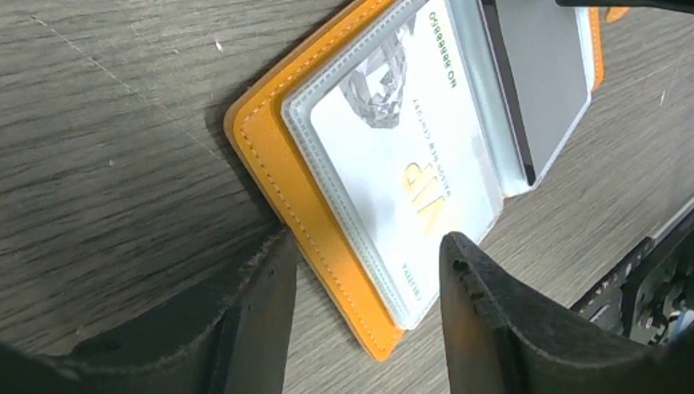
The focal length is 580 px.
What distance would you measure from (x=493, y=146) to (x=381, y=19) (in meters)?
0.07

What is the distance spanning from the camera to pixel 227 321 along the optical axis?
88mm

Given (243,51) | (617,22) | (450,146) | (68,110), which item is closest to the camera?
(68,110)

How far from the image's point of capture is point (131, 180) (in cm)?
12.0

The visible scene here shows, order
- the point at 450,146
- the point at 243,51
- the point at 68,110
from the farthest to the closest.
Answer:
the point at 450,146 → the point at 243,51 → the point at 68,110

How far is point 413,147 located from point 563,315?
8.2 centimetres

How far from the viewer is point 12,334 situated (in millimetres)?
113

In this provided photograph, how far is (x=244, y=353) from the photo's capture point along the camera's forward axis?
92 mm

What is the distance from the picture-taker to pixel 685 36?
315 millimetres

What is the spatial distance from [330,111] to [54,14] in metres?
0.06

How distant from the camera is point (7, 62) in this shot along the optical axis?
3.88 inches

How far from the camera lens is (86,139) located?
111 millimetres

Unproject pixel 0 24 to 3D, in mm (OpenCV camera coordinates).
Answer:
(-57, -29, 96)

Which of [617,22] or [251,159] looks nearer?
[251,159]

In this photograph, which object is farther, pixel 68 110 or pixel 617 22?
pixel 617 22

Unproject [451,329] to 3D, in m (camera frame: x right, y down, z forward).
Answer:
(0.022, 0.027, 0.119)

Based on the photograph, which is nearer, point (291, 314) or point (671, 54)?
point (291, 314)

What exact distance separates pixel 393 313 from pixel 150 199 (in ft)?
0.28

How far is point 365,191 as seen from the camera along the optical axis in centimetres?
15.4

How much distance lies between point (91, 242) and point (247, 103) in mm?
43

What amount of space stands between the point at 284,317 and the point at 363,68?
2.45 inches

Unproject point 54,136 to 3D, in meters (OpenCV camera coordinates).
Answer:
(-0.053, -0.011, 0.107)

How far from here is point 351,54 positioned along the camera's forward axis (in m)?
0.14
